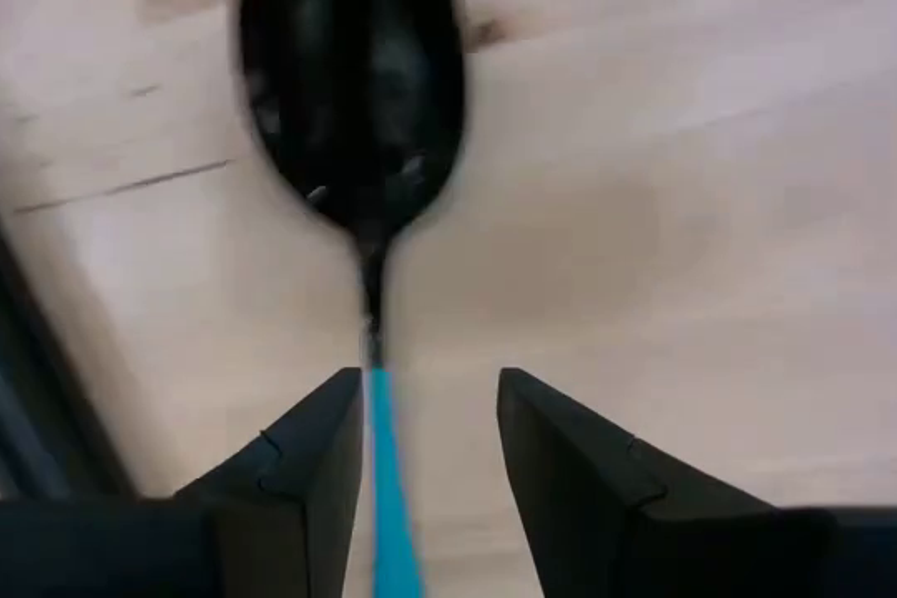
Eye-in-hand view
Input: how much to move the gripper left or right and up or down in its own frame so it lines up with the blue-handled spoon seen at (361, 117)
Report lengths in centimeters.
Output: 1.6 centimeters to the left, 5.4 centimeters up
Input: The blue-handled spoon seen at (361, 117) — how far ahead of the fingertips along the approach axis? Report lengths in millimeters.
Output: 16 millimeters
